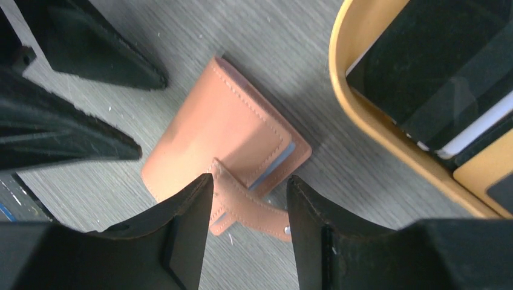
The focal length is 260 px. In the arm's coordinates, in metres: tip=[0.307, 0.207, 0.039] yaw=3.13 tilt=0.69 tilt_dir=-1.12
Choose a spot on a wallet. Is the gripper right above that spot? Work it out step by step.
Wallet: pixel (228, 138)
Going straight down, the gripper lands at: (249, 178)
Offset right in the image ≈ -0.013 m
Offset up in the image ≈ 0.023 m
Image right, in the arm's axes = (cos(yaw), sin(yaw)) = (cos(3.13), sin(3.13)) = (-1.000, 0.012)
Image up, in the arm's axes = (-sin(yaw), cos(yaw)) = (-0.012, -1.000)
Move = offset right · image right + offset up · image up = -0.013 · (-1.000, 0.012) + 0.023 · (-0.012, -1.000) = (0.013, -0.023) m
Target = tip + move = (0.307, 0.207) + (0.013, -0.023) = (0.320, 0.184) m
Length of the move = √(0.013² + (-0.023)²) = 0.026 m
Lined up (within 0.02 m)? 0.026 ≥ 0.02, so no
